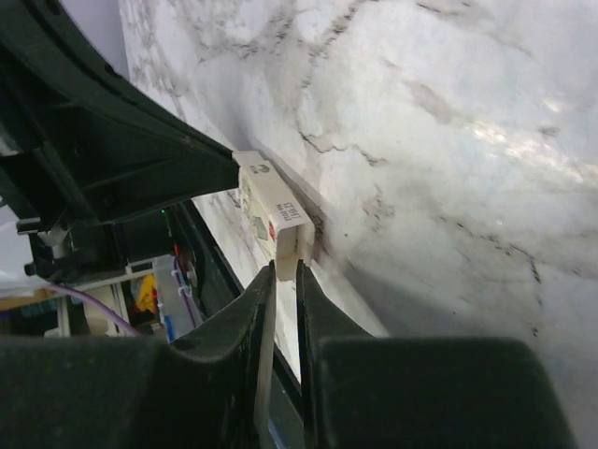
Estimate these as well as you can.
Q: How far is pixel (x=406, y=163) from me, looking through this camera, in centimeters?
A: 11.1 centimeters
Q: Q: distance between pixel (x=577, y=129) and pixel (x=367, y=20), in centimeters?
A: 6.9 centimeters
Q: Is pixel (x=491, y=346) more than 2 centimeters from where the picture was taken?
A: Yep
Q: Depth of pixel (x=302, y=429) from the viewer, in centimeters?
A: 24.0 centimeters
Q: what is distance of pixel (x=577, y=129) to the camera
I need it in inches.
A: 2.8 inches
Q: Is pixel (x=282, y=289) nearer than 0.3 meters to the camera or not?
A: Yep
